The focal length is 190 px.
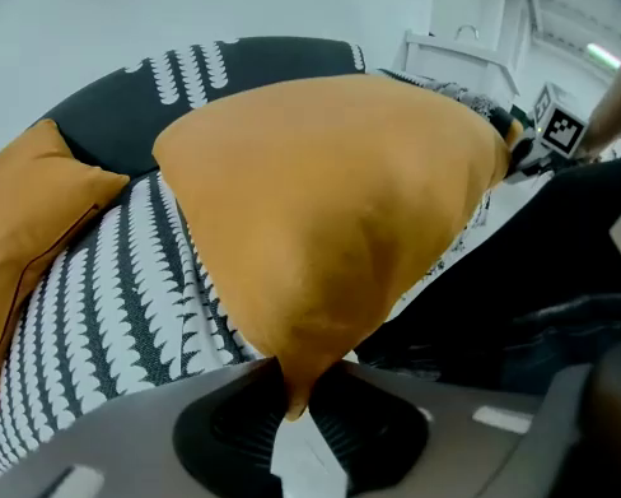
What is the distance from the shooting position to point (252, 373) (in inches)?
2.68

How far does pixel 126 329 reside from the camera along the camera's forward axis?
11.8 cm

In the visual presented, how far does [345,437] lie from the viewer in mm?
64

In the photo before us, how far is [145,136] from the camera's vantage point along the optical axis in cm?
37.7

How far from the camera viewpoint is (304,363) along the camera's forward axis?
3.41 inches

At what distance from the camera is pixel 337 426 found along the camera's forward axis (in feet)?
0.23

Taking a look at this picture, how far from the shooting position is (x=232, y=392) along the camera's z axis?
52mm

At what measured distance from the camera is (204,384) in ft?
0.18

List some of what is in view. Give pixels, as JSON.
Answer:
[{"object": "smaller orange cushion", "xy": [12, 238]}]
